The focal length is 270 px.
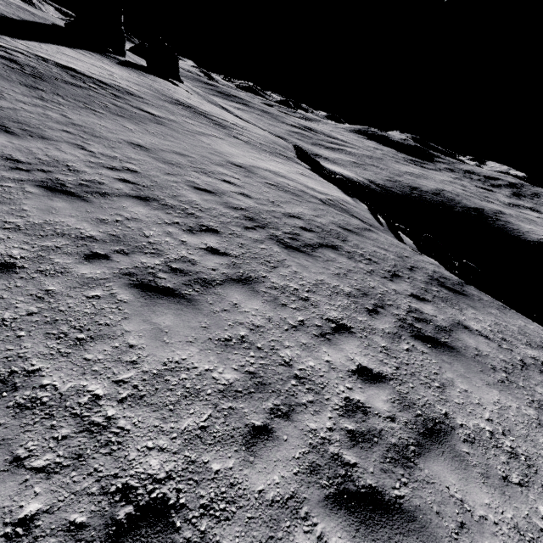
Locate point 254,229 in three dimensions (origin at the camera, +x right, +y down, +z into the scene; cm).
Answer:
(-52, -125, 810)

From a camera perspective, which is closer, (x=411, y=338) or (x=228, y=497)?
(x=228, y=497)

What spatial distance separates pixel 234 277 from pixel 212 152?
1123 centimetres

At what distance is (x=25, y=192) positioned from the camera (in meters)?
5.93

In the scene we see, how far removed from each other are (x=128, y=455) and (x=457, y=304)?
30.1ft

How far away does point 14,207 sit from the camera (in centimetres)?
537

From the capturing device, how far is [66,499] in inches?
91.2

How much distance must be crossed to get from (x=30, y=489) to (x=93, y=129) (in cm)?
1254

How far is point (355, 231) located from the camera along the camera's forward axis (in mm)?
11148

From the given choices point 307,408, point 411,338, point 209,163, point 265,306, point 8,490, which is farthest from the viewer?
point 209,163

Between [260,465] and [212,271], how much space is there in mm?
3603

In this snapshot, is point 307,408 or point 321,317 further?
point 321,317

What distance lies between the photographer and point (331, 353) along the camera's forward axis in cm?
478

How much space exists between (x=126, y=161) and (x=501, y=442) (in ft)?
39.6

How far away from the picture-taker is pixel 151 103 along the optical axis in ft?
66.1

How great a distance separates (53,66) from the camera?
687 inches

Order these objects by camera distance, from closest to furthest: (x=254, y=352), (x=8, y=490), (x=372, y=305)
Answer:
1. (x=8, y=490)
2. (x=254, y=352)
3. (x=372, y=305)

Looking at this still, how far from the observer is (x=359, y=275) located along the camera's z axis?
25.5ft

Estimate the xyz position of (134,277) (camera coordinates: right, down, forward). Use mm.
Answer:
(-2423, 113, 4801)

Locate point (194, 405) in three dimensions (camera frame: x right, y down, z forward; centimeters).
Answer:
(-93, 163, 329)

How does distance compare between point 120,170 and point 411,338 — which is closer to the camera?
point 411,338

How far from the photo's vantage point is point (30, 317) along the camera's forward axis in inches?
141

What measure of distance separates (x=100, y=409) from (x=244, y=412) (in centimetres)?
162
